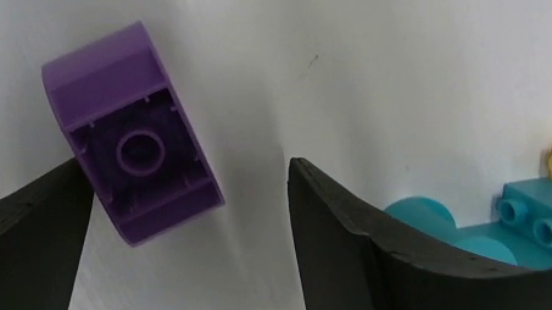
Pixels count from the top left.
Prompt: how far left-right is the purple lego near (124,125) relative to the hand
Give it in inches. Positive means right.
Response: -0.6

